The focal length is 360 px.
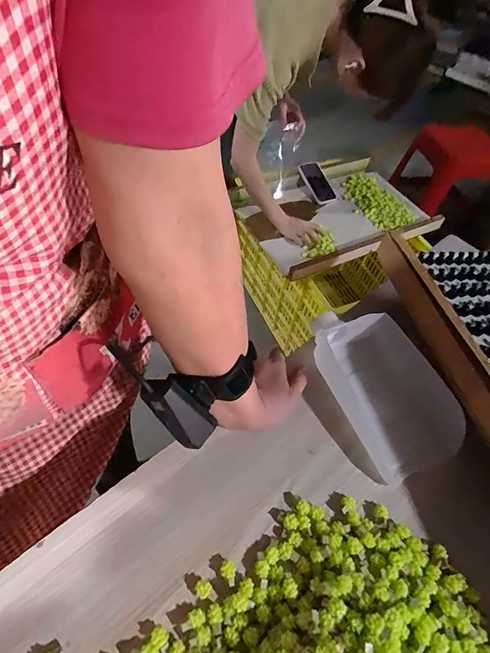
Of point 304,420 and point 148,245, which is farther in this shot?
point 304,420

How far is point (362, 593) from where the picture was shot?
1.002 feet

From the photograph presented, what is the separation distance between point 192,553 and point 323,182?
1102mm

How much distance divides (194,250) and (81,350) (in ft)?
0.555

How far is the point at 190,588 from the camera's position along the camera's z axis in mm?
317

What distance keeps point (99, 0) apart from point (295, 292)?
96.0 centimetres

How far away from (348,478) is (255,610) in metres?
0.152

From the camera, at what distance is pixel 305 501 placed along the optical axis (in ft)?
1.186

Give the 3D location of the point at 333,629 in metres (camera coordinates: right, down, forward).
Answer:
(0.070, 0.240, 0.288)

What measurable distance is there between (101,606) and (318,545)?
0.193 metres

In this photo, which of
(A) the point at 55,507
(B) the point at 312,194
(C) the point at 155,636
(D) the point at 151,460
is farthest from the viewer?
(B) the point at 312,194

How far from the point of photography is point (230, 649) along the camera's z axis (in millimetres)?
288

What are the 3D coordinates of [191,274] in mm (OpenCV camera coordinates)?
(-35, -34, 234)

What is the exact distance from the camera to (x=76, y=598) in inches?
12.04

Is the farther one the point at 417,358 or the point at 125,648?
the point at 417,358

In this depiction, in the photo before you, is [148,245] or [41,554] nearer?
[148,245]

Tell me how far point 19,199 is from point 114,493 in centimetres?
28.4

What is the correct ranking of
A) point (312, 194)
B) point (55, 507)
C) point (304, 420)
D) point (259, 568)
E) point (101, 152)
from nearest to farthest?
point (101, 152) → point (259, 568) → point (304, 420) → point (55, 507) → point (312, 194)

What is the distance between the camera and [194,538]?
13.37 inches

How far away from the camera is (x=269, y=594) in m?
0.315

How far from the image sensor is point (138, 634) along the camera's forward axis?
296 millimetres

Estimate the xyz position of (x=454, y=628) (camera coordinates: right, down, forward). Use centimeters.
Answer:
(17.9, 25.8, 31.1)

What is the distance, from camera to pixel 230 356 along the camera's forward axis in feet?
0.963
